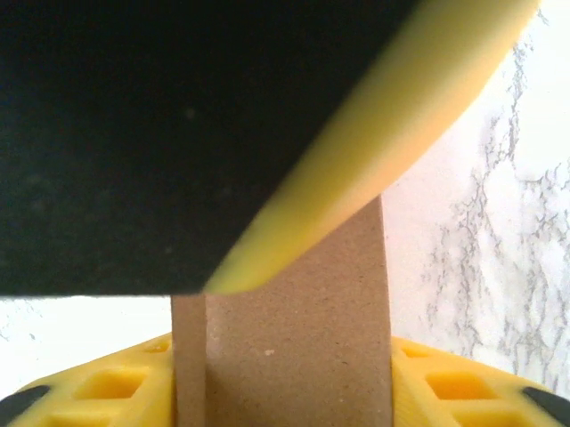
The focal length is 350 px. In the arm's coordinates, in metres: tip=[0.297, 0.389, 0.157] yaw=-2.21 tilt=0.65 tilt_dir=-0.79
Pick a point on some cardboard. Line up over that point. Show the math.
Cardboard: at (296, 355)
Where the gripper would land: (287, 351)
Error right in the picture ≈ 0.000 m
Error up in the picture ≈ 0.002 m
Picture right, in the arm's axes = (cos(yaw), sin(yaw)) = (cos(-2.21), sin(-2.21)) = (-0.597, -0.803)
Picture up, in the arm's axes = (-sin(yaw), cos(yaw)) = (0.803, -0.597)
Move = error right * picture right + error up * picture up = 0.000 * (-0.597, -0.803) + 0.002 * (0.803, -0.597) = (0.002, -0.001) m
Goal = tip + move = (0.297, 0.389) + (0.002, -0.001) = (0.299, 0.388) m
Distance to move = sqrt(0.002^2 + (-0.001)^2) = 0.002 m
Lined up already (within 0.02 m)? 0.002 < 0.02, so yes
